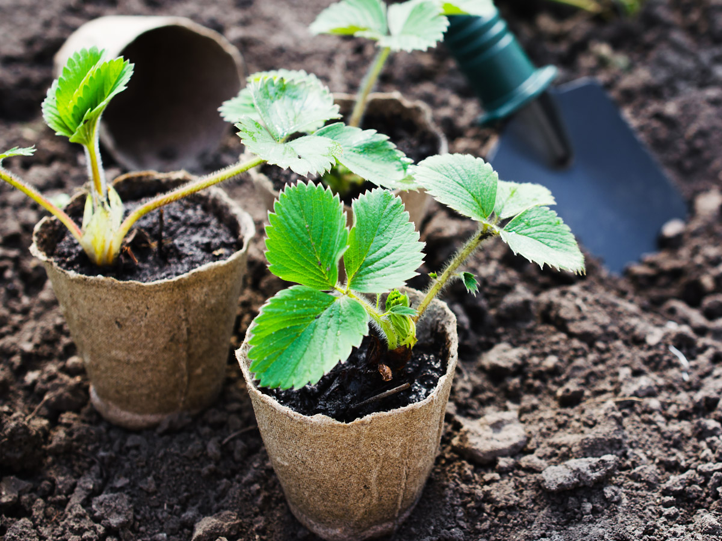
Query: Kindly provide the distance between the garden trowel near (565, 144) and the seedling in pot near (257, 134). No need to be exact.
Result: 238 mm
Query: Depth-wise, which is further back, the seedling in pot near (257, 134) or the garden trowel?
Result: the garden trowel
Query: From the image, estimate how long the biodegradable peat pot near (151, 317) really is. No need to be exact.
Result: 91 mm
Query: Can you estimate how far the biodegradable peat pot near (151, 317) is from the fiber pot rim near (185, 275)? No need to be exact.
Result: 20 mm
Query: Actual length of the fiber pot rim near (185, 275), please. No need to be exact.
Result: 81 mm
